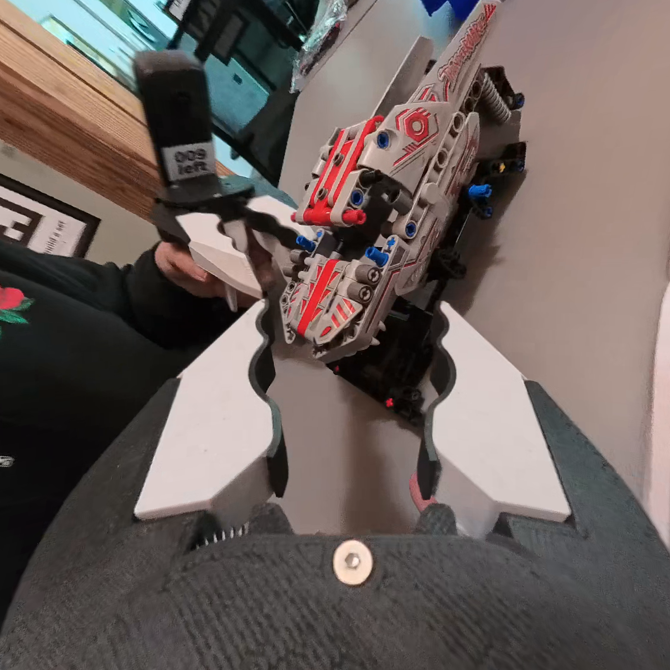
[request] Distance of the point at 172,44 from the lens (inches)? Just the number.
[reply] 42.3
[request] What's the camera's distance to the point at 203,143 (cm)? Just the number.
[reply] 26.3
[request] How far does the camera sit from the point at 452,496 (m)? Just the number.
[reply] 0.068
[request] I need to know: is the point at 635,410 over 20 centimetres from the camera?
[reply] No.
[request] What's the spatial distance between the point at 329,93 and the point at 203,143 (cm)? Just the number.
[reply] 33.7
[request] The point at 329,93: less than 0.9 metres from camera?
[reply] Yes.
